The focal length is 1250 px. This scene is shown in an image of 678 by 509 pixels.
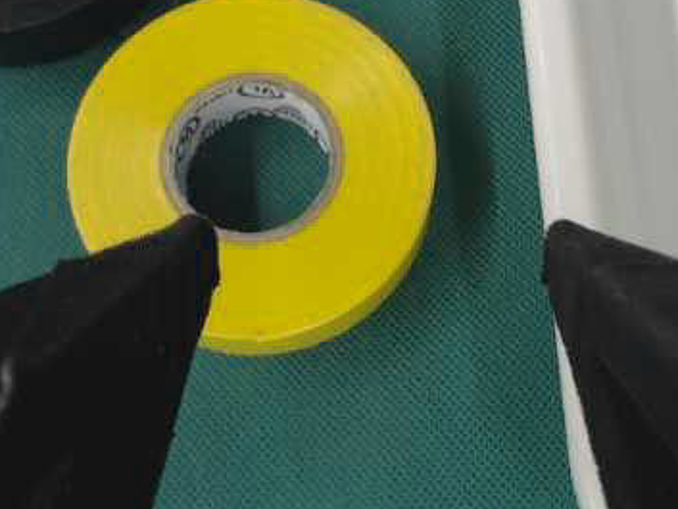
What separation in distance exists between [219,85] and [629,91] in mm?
89

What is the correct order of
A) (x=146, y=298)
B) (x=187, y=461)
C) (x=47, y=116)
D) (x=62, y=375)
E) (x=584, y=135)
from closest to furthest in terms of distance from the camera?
(x=62, y=375), (x=146, y=298), (x=584, y=135), (x=187, y=461), (x=47, y=116)

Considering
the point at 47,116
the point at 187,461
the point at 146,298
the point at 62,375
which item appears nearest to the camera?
the point at 62,375

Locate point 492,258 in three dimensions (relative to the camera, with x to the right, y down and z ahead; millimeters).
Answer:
(32, 1, 262)

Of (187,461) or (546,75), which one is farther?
(187,461)

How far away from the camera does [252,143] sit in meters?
0.270

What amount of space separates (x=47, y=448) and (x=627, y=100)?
193mm

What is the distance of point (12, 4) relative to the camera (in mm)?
261

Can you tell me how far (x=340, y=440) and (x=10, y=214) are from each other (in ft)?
0.279

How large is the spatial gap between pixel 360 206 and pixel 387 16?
5.3 cm

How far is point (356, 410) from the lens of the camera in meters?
0.255

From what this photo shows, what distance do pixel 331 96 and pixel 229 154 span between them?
30 millimetres

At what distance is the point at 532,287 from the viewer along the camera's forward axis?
260 mm

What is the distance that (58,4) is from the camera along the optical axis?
0.260m

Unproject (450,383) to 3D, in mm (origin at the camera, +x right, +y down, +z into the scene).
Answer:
(23, 26, 255)

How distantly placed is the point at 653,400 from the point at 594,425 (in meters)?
0.023

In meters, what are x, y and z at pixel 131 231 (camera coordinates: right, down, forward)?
(-0.040, -0.005, 0.247)

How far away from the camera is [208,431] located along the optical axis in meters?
0.255

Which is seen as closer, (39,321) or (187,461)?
(39,321)

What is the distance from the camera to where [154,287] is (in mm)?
130

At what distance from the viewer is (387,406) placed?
0.836ft

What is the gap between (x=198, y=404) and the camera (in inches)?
10.09
